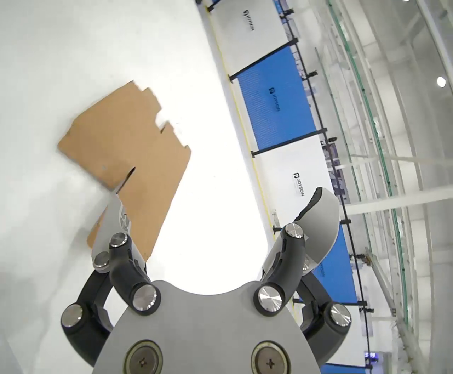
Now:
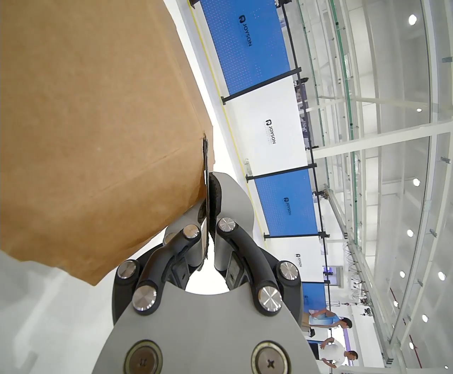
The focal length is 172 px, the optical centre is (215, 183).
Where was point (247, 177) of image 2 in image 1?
[274, 229]
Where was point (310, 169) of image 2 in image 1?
[344, 226]
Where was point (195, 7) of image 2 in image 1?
[233, 83]
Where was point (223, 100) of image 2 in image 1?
[253, 154]
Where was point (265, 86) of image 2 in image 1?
[294, 143]
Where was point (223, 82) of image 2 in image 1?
[253, 140]
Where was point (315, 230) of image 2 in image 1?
[354, 299]
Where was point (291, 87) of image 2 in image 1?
[317, 145]
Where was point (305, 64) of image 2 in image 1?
[334, 126]
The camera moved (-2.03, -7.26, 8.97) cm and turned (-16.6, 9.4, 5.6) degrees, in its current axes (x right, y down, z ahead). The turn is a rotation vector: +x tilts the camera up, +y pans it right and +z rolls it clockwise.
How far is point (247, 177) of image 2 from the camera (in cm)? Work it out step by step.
Same point in image 1: (274, 229)
Lens distortion: small
Corrected for the turn = (274, 229) rotated by (16.6, -9.4, -5.6) degrees = (244, 173)
Shift in y = 173 - 177 = -4 px, too small to triangulate
Estimated depth ≈ 342.5 cm
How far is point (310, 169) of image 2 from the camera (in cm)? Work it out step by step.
Same point in image 1: (344, 226)
Lens distortion: too large to triangulate
Estimated depth ≈ 299.2 cm
